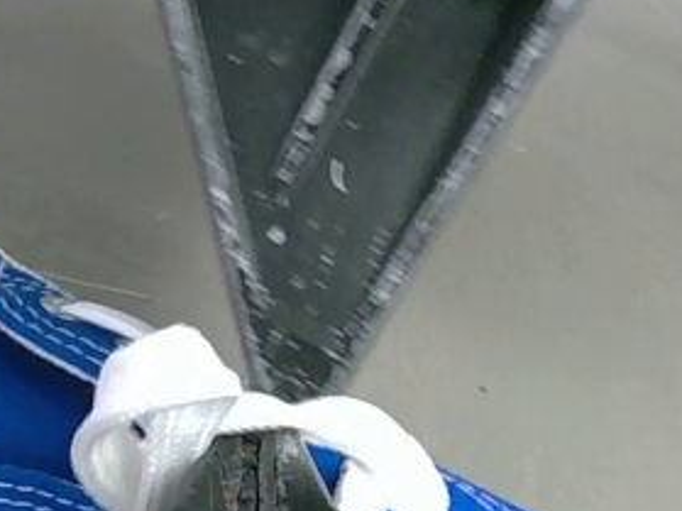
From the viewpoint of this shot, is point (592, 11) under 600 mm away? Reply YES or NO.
YES
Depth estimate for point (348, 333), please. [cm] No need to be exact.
Somewhere near 14 cm.
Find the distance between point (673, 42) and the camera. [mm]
It's 385 mm away.
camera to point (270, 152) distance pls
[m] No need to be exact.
Somewhere near 0.14 m.
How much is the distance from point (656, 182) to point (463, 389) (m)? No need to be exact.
~0.12 m
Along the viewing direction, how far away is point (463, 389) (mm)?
It's about 266 mm away.
